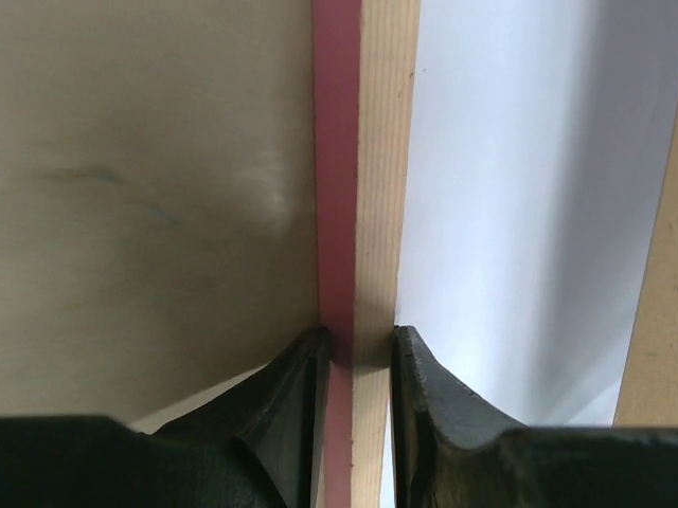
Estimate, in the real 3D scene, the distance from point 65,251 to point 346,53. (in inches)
2.9in.
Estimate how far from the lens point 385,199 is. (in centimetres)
12.1cm.
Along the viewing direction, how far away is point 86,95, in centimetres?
9.1cm.
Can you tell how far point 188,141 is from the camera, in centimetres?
10.4cm.
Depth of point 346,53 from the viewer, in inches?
4.0in.
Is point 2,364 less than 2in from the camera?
Nope.
